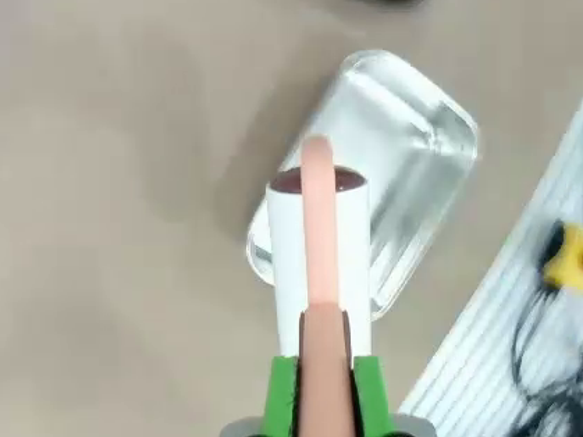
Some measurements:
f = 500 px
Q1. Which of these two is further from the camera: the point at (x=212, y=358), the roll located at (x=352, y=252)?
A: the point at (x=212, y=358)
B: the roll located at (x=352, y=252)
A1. A

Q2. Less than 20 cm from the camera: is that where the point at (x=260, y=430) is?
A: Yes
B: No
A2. A

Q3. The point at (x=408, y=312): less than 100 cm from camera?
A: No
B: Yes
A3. B

